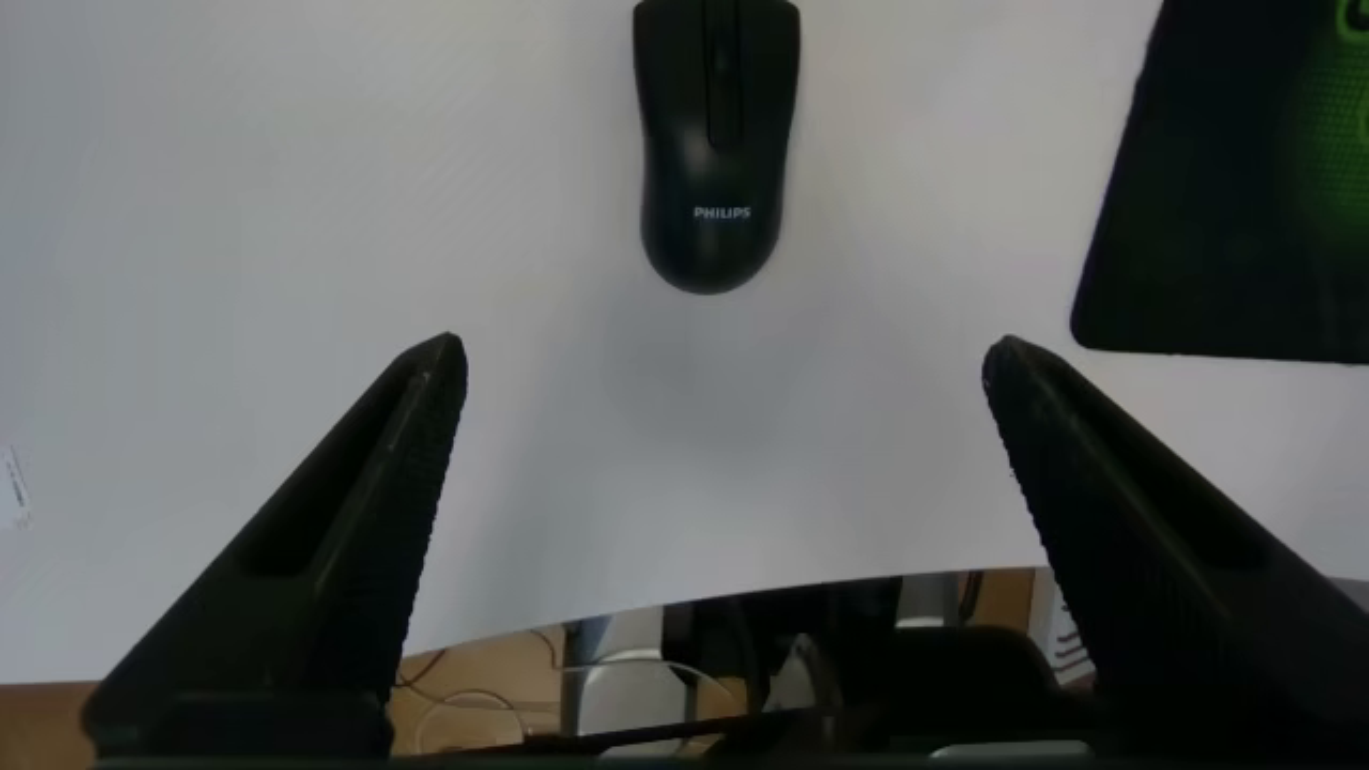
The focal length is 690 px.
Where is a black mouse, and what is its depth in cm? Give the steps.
Location: (715, 45)
Opposite edges: (647, 146), (786, 146)
Apparent span = 786 - 647 = 139 px
True span ≈ 6.6 cm
Depth = focal length × true span / apparent span = 690 × 6.6 / 139 = 32.8 cm
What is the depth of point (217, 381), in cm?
33.1
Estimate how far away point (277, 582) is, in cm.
7.3
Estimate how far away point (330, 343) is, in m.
0.337
